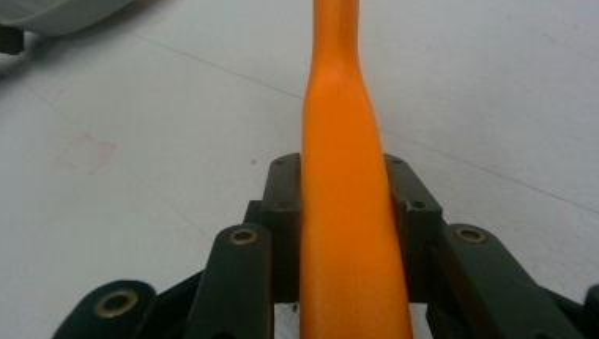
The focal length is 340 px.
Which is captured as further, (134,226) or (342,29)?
(134,226)

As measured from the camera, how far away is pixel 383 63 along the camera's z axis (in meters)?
0.195

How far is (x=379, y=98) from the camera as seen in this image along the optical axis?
7.21 inches

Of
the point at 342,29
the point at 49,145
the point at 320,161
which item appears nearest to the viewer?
the point at 320,161

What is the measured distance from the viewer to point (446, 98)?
0.171 metres

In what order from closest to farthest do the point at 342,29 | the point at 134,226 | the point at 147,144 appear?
the point at 342,29 < the point at 134,226 < the point at 147,144

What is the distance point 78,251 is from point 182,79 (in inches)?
5.08

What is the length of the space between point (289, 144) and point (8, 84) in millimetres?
311

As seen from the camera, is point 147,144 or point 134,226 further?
point 147,144

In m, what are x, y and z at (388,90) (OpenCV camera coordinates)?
(0.048, -0.043, 0.184)

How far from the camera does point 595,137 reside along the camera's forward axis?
5.44 inches

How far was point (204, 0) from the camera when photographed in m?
0.297

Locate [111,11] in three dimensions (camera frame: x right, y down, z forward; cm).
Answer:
(-17.3, -14.5, 31.2)

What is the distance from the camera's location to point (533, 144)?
14.5 cm

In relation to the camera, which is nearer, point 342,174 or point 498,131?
point 342,174

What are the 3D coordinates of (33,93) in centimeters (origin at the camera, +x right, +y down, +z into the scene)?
(-23.4, -6.7, 30.1)

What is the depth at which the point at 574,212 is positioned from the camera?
12.7 centimetres

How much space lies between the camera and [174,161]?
20.5 cm

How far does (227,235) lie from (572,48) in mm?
189

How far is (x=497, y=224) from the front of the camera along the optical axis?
0.133 meters

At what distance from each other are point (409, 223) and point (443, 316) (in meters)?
0.020

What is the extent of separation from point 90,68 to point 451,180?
0.991 feet
